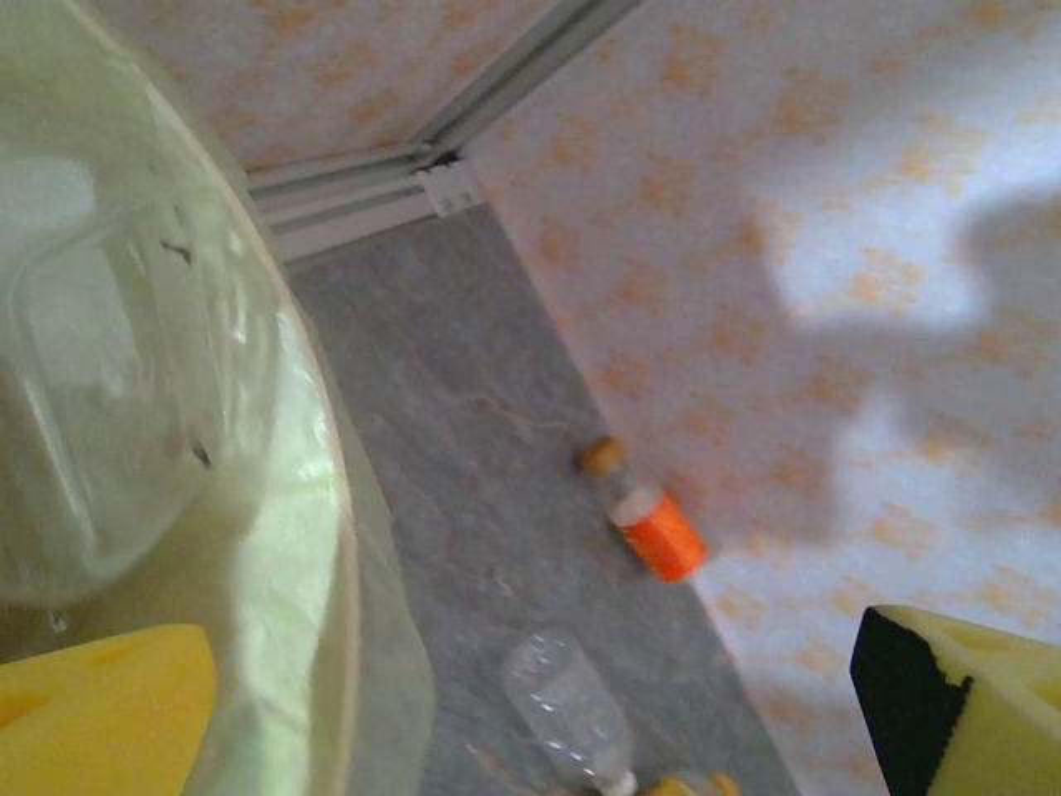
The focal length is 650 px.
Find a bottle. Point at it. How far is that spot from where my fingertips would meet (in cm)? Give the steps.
Where the fingertips would meet: pixel (530, 641), depth ≈ 9.4 cm
Bottle: pixel (554, 687), depth ≈ 46.4 cm
Ahead = object depth - fingertip depth = 46.4 - 9.4 = 37.0 cm
Right of the fingertips ≈ 2.2 cm
Down from the fingertips ≈ 17.1 cm
Distance = sqrt(ahead^2 + right^2 + down^2) = sqrt(37.0^2 + 2.2^2 + 17.1^2) = 40.8 cm
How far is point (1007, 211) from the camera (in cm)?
42.8
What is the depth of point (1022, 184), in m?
0.418
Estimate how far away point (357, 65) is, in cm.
43.3
